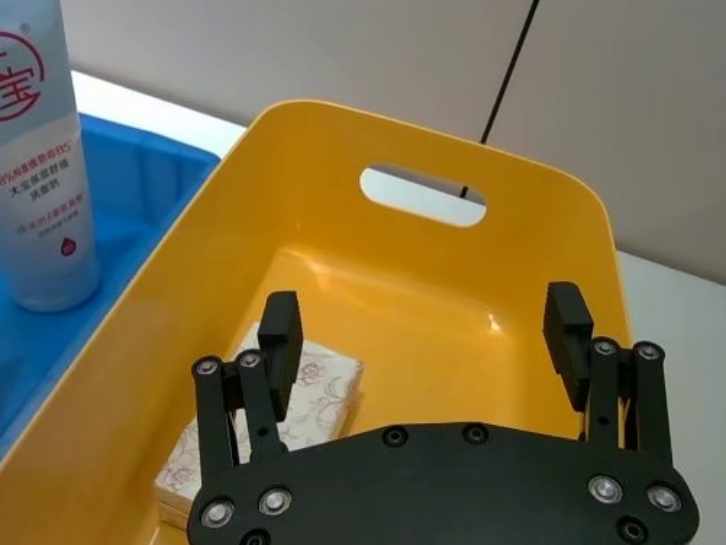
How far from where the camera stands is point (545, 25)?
1.157 feet

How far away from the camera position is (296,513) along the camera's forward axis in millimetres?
107

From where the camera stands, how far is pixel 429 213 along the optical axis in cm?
44.5

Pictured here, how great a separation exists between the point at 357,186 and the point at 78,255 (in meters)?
0.157

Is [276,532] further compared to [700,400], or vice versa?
[700,400]

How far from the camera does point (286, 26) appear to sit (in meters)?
0.412

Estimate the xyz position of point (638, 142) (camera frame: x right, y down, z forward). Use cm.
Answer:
(19.8, -9.3, 39.1)

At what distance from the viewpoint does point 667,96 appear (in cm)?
36.0

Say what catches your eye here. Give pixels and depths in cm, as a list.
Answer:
- tube (21, 145): 26.1 cm

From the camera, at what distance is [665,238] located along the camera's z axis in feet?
1.454

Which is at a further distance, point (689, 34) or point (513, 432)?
point (689, 34)

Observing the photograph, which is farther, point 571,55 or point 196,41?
point 196,41

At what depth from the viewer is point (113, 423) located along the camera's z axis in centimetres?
21.4

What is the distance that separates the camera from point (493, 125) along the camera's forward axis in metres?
0.416

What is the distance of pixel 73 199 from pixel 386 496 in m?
0.258

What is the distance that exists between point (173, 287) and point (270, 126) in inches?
4.12

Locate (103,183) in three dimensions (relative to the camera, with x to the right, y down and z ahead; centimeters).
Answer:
(-16.8, -5.8, 37.7)

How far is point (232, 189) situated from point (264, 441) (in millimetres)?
170
